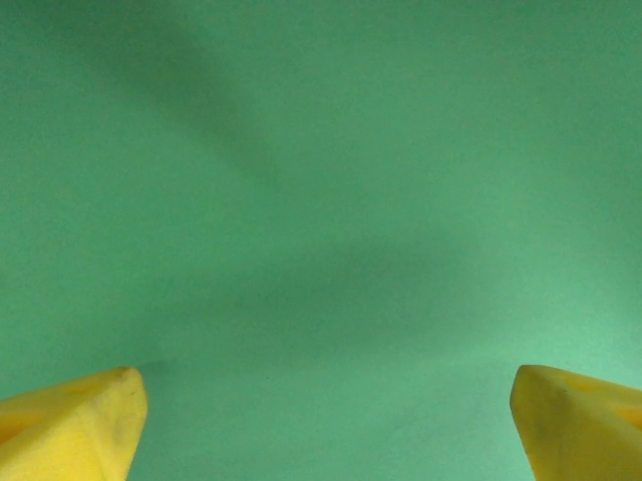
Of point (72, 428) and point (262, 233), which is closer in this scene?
point (72, 428)

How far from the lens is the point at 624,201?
4.14 inches

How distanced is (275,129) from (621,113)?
87 mm

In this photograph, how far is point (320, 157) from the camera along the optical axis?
0.311ft

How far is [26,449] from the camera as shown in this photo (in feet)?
0.200

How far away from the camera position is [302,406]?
115 millimetres

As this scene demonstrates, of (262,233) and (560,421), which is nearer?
(560,421)

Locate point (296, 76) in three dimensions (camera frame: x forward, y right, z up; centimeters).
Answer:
(8.9, -0.6, 3.7)

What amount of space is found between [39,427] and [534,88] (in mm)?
124

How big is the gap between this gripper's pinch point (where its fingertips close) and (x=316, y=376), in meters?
0.019

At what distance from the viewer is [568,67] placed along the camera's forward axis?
94 mm

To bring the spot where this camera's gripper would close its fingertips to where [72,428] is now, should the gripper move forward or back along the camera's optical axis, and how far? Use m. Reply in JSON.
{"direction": "back", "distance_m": 0.024}

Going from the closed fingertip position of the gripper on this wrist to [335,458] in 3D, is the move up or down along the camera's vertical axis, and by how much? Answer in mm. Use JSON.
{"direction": "down", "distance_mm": 33}

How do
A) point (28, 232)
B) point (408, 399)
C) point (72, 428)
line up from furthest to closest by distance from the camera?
1. point (408, 399)
2. point (28, 232)
3. point (72, 428)

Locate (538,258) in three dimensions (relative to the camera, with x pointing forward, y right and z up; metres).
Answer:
(0.108, 0.060, -0.005)

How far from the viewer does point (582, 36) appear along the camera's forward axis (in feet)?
0.302

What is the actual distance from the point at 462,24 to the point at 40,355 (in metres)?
0.133

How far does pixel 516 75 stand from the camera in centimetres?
9.3

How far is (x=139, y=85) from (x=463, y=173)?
79 mm

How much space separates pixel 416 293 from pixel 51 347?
0.098 meters

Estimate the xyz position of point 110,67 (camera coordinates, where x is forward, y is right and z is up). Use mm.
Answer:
(85, -46, 38)

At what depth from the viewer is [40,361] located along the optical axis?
0.103 m

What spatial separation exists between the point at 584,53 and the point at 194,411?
138mm

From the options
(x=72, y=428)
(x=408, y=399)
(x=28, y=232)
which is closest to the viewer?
(x=72, y=428)

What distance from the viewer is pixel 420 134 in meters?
0.095

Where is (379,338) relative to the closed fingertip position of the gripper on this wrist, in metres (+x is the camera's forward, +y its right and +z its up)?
(0.017, 0.015, 0.007)
